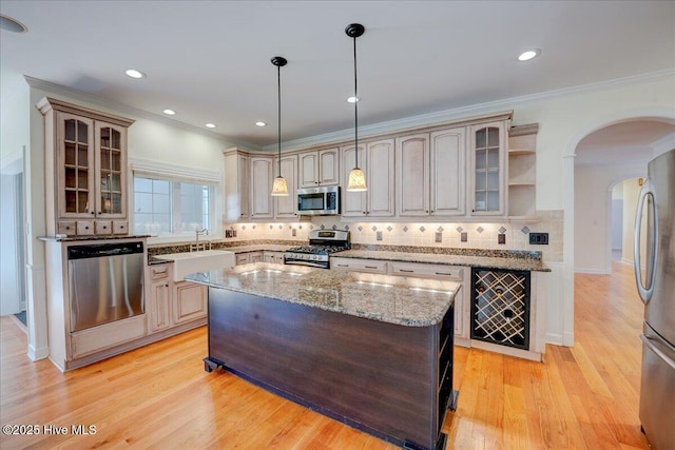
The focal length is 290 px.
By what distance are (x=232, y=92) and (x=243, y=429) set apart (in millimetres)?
3072

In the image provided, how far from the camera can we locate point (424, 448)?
64.8 inches

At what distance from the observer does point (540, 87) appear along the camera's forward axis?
301 centimetres

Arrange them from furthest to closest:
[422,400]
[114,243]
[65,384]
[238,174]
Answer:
[238,174], [114,243], [65,384], [422,400]

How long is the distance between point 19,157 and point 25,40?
4.84 ft

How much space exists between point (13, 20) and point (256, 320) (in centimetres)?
266

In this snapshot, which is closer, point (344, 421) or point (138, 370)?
point (344, 421)

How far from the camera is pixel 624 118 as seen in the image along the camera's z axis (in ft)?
9.48

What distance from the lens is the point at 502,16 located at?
1.94m

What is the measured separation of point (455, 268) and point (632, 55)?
2330mm

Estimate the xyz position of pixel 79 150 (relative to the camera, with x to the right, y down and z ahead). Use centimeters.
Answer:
(-262, -76, 295)

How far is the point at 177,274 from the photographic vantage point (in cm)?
349

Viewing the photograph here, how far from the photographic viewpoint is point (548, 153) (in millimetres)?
3184

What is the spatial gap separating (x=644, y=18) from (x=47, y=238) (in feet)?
16.7

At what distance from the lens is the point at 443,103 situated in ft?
11.3

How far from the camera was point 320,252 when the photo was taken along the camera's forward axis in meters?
3.93

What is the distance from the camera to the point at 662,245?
168 centimetres

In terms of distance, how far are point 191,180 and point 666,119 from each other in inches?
217

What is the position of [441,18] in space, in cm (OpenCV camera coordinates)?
(70, -140, 196)

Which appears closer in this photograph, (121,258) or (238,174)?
(121,258)

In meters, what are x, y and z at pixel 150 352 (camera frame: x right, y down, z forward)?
(-2.00, 1.36, 3.10)

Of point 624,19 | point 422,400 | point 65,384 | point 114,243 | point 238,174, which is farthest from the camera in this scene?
point 238,174

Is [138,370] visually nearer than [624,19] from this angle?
No
